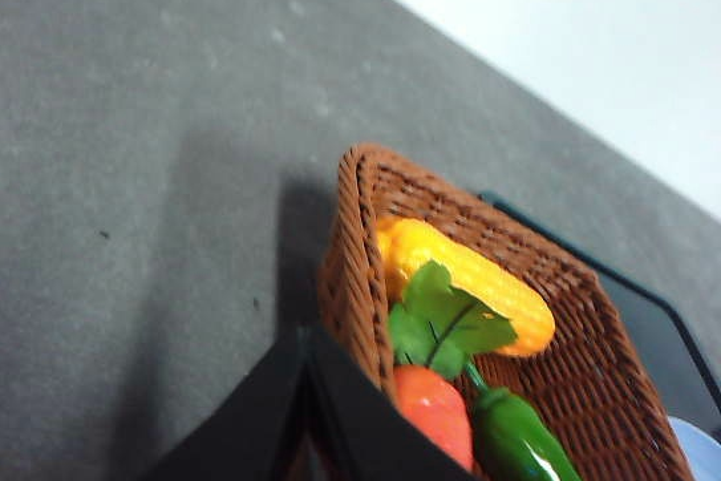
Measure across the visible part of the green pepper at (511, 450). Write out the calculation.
Actual span ≈ 3.3 cm
Edges: (484, 470), (545, 426)
Span in the image = √((545 − 484)² + (470 − 426)²) = 75 px
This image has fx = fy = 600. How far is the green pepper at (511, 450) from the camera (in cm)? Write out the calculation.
Distance = focal length × actual span ÷ span in the image = 600 × 3.3 ÷ 75 = 26.4 cm
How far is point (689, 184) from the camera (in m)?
0.970
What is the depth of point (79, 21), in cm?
34.0
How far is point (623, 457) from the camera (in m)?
0.301
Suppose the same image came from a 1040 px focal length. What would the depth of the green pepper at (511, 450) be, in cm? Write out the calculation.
Distance = focal length × actual span ÷ span in the image = 1040 × 3.3 ÷ 75 = 45.8 cm
